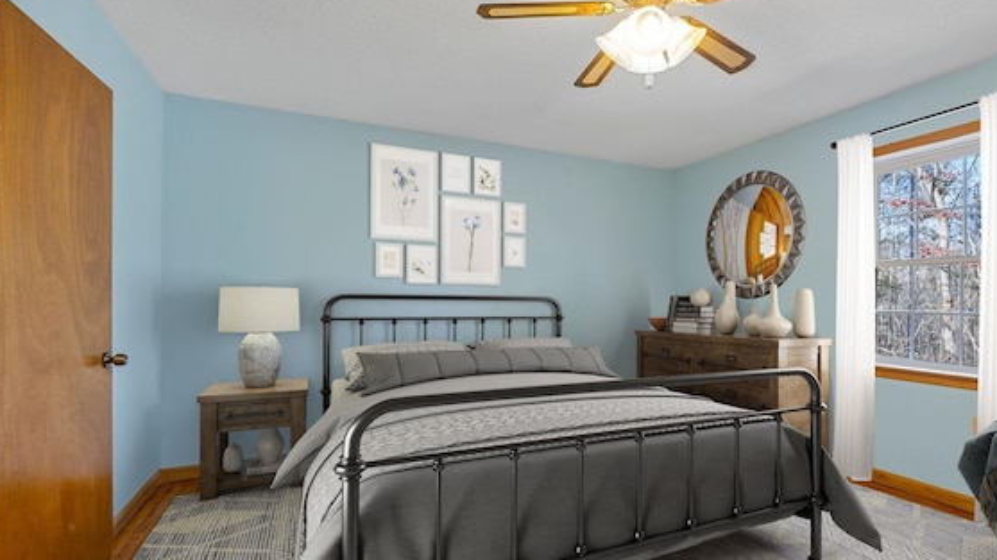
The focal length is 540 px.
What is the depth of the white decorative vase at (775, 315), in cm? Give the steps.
Edges: (771, 285), (790, 334)
True span ≈ 36.4 cm
Span in the image = √((790 - 771)² + (334 - 285)²) = 53 px
Distance = focal length × true span / span in the image = 540 × 36.4 / 53 = 370.9 cm
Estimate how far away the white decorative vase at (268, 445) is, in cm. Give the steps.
Edges: (269, 429), (269, 465)
True span ≈ 22.7 cm
Span in the image = 465 - 429 = 36 px
Distance = focal length × true span / span in the image = 540 × 22.7 / 36 = 340.5 cm
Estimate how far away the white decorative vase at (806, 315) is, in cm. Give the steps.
Edges: (802, 288), (805, 338)
True span ≈ 34.3 cm
Span in the image = √((805 - 802)² + (338 - 288)²) = 50 px
Distance = focal length × true span / span in the image = 540 × 34.3 / 50 = 370.4 cm
